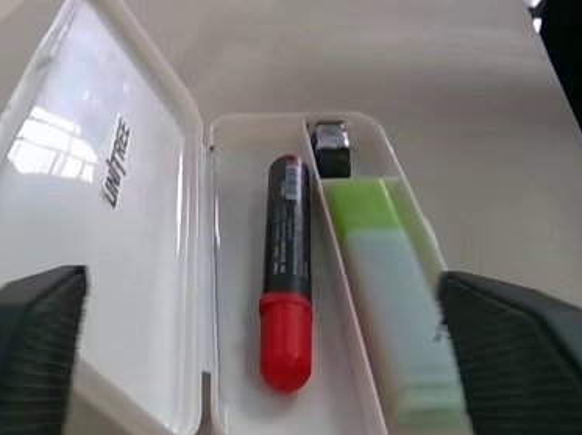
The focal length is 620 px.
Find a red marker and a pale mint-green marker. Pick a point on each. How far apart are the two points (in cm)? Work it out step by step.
Red marker: pixel (283, 307), depth ≈ 20.3 cm
Pale mint-green marker: pixel (412, 357), depth ≈ 19.3 cm
Offset across the image ≈ 4.2 cm
Depth offset = 20.3 - 19.3 = 1.0 cm
Straight-line distance = sqrt(offset across the image^2 + depth offset^2) = sqrt(4.2^2 + 1.0^2) = 4.3 cm
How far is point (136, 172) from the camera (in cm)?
22.5
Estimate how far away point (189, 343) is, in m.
0.193
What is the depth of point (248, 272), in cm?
23.6
